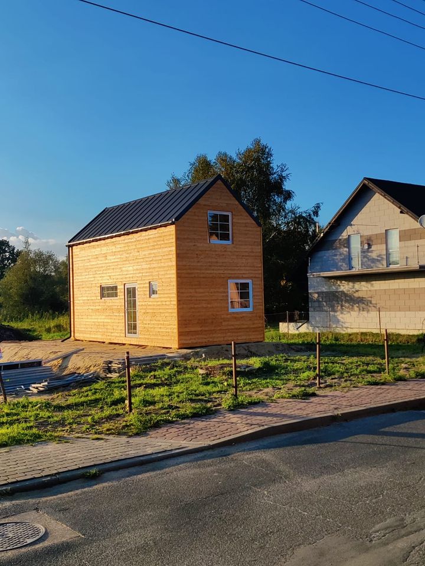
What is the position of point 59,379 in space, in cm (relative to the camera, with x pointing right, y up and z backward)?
(-400, -253, -1485)

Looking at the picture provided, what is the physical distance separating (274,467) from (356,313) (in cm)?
2912

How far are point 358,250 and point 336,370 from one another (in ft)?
70.3

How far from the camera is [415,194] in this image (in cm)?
3425

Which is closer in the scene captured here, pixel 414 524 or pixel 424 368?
pixel 414 524

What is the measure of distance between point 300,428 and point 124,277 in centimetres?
1535

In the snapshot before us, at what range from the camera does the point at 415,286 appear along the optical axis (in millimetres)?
31328

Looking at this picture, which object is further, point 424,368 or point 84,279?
point 84,279

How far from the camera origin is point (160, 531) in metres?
5.11

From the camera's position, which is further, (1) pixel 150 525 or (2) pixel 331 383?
(2) pixel 331 383

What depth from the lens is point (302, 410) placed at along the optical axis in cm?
1004

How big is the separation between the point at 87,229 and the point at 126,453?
20.5m

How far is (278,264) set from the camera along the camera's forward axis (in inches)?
1924

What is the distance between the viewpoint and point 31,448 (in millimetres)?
8156

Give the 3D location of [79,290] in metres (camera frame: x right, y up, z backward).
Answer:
(-6.31, -0.38, -26.88)

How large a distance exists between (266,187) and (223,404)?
135 feet

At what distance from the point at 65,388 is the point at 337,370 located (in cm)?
697

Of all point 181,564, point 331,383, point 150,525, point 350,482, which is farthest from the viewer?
point 331,383

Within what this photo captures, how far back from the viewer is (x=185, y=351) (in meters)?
19.6

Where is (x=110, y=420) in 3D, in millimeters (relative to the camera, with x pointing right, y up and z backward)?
(-1773, -2386, -9812)

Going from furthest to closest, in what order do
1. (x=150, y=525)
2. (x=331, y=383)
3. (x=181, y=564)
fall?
(x=331, y=383)
(x=150, y=525)
(x=181, y=564)

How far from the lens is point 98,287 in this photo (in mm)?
25281

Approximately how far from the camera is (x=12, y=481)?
6656 millimetres
